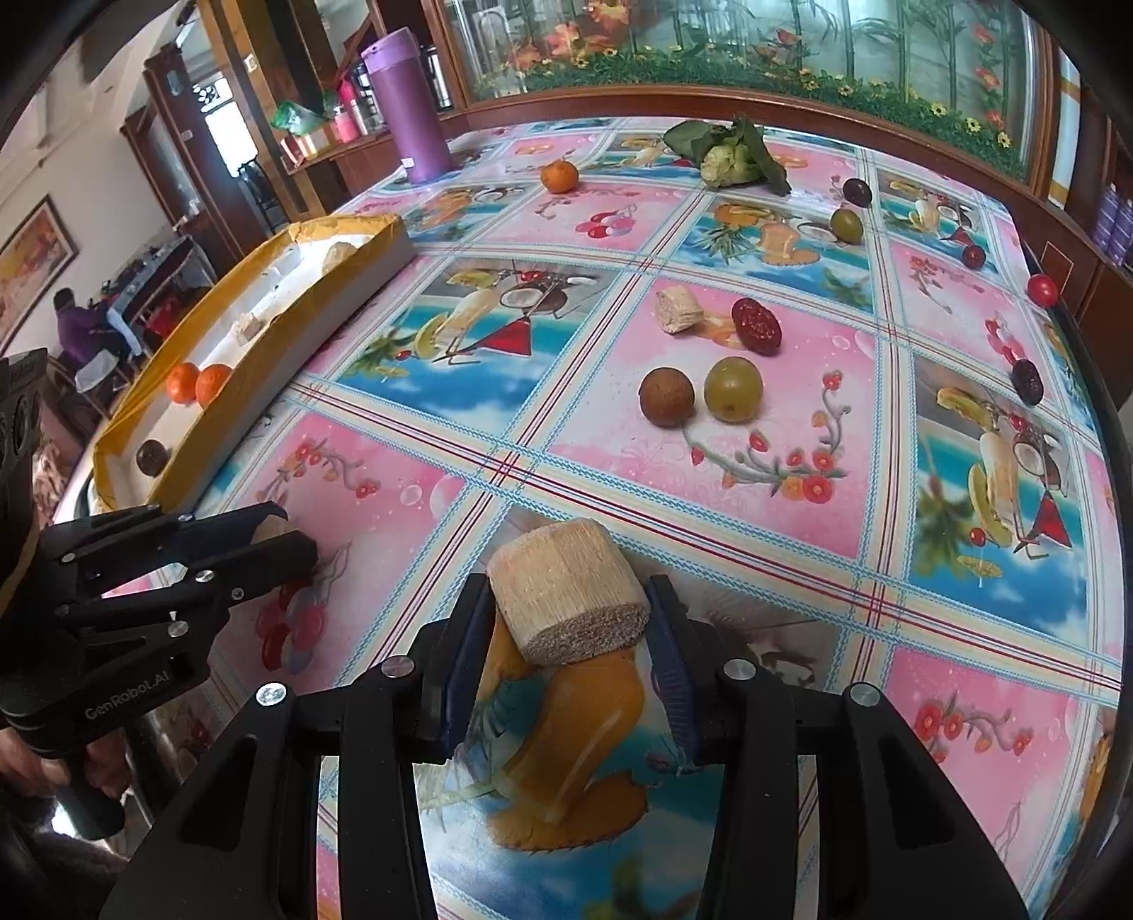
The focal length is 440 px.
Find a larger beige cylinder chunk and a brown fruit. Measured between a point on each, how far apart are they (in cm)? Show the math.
Larger beige cylinder chunk: pixel (566, 595), depth ≈ 10.0 cm
Brown fruit: pixel (665, 398), depth ≈ 15.1 cm
Gap across the image ≈ 6.6 cm
Depth gap = 15.1 − 10.0 = 5.1 cm
Distance = √(gap across the image² + depth gap²) = √(6.6² + 5.1²) = 8.3 cm
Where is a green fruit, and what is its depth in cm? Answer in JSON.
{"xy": [735, 389], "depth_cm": 14.6}
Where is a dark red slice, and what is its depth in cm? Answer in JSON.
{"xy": [755, 325], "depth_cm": 16.9}
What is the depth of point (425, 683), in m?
0.073
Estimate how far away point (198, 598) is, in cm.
8.9
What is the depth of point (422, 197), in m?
0.393
